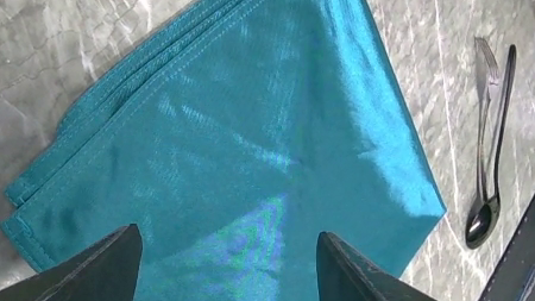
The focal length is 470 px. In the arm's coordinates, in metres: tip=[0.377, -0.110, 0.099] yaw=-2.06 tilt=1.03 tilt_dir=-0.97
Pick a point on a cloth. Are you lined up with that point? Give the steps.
Cloth: at (251, 132)
Going straight down, the gripper lands at: (126, 220)
Error right in the picture ≈ 0.074 m
Error up in the picture ≈ 0.045 m
Picture right, in the arm's axes = (cos(yaw), sin(yaw)) = (cos(-2.06), sin(-2.06)) = (-0.470, -0.883)
Picture up, in the arm's axes = (-sin(yaw), cos(yaw)) = (0.883, -0.470)
Move = error right · picture right + error up · picture up = 0.074 · (-0.470, -0.883) + 0.045 · (0.883, -0.470) = (0.005, -0.086) m
Target = tip + move = (0.377, -0.110) + (0.005, -0.086) = (0.382, -0.196) m
Length of the move = √(0.005² + (-0.086)²) = 0.086 m
Lined up (within 0.02 m)? 0.086 ≥ 0.02, so no
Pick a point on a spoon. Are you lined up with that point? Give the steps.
Spoon: at (486, 207)
Going straight down, the gripper lands at: (126, 220)
Error right in the picture ≈ 0.354 m
Error up in the picture ≈ -0.006 m, after correcting for the viewing angle (in raw pixels, the point is above the landing spot)
Picture right, in the arm's axes = (cos(yaw), sin(yaw)) = (cos(-2.06), sin(-2.06)) = (-0.470, -0.883)
Picture up, in the arm's axes = (-sin(yaw), cos(yaw)) = (0.883, -0.470)
Move = error right · picture right + error up · picture up = 0.354 · (-0.470, -0.883) + (-0.006) · (0.883, -0.470) = (-0.172, -0.310) m
Target = tip + move = (0.377, -0.110) + (-0.172, -0.310) = (0.205, -0.420) m
Length of the move = √((-0.172)² + (-0.310)²) = 0.355 m
Lined up (within 0.02 m)? 0.355 ≥ 0.02, so no
